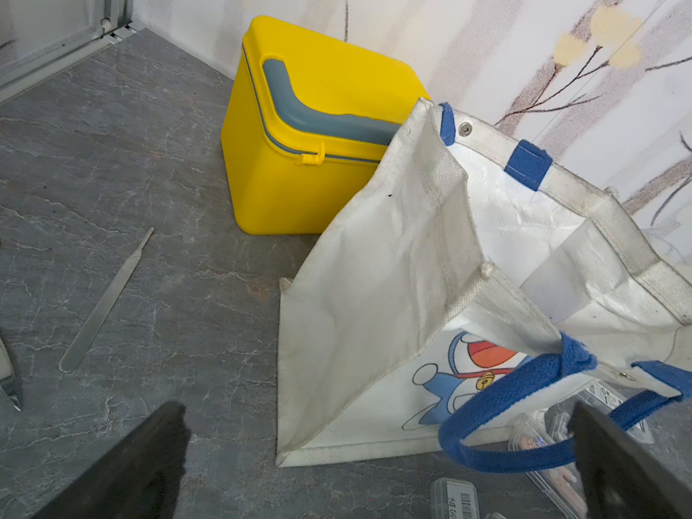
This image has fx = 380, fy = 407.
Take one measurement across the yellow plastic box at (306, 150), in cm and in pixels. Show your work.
Actual size ≈ 20.0 cm
Edge pixels: (278, 233), (343, 42)
Size in the image = sqrt((343 - 278)^2 + (233 - 42)^2) = 202 px
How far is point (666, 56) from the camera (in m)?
0.481
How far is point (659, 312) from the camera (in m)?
0.335
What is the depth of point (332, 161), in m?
0.336
